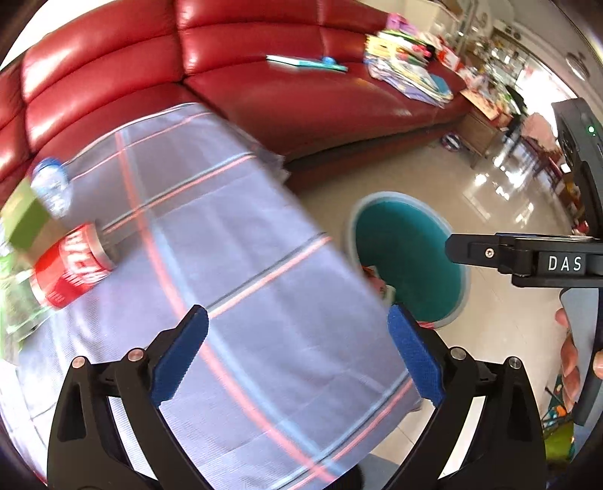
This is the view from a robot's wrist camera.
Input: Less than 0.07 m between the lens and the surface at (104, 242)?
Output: No.
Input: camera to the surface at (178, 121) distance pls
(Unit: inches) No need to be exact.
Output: Depth: 12 in.
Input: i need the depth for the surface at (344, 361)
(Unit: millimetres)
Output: About 171 mm from the camera.
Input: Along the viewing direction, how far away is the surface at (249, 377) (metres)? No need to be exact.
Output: I'd estimate 0.15 m.
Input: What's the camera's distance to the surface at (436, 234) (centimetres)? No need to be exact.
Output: Approximately 37 cm.
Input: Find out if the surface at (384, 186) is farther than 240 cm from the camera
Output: No.
